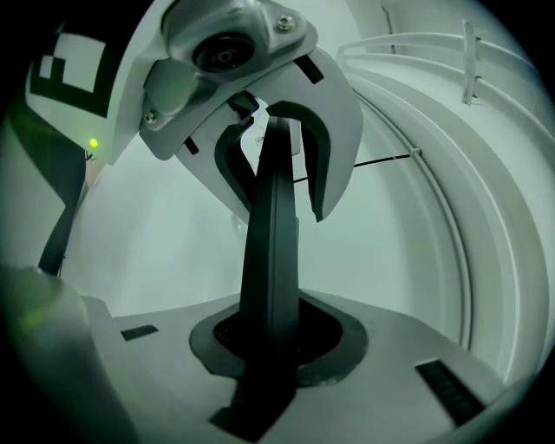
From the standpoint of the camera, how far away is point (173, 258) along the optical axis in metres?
0.307

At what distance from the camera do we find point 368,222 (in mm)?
617

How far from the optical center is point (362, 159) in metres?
0.781

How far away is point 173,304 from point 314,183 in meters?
0.451

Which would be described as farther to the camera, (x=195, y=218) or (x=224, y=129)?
(x=195, y=218)

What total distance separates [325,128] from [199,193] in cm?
45.8

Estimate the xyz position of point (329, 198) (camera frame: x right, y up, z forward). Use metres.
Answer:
(0.044, 0.021, 0.107)

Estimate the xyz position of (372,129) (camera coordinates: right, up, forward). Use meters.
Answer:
(0.804, 0.788, 0.839)

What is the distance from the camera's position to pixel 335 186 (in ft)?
0.322

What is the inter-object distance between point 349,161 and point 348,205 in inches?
28.60

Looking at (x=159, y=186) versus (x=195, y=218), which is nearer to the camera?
(x=159, y=186)

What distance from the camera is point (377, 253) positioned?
1.759 ft

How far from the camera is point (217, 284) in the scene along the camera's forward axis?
0.413 m

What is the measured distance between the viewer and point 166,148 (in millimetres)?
62

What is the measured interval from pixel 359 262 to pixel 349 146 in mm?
646

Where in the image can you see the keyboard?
[270, 226]

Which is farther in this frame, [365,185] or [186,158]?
[365,185]

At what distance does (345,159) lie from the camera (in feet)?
0.262
